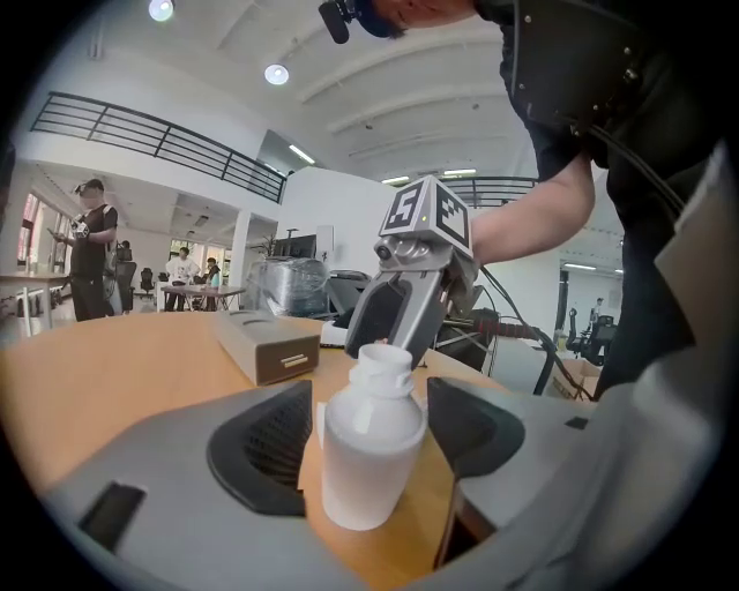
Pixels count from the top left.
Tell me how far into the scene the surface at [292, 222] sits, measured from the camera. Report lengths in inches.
183.8 in from the camera.
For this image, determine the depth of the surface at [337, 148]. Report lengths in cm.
Approximately 650.2 cm.
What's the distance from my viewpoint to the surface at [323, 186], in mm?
About 4162 mm from the camera.
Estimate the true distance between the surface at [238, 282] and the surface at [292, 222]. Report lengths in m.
About 2.379 m apart.
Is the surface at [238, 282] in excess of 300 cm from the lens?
Yes.
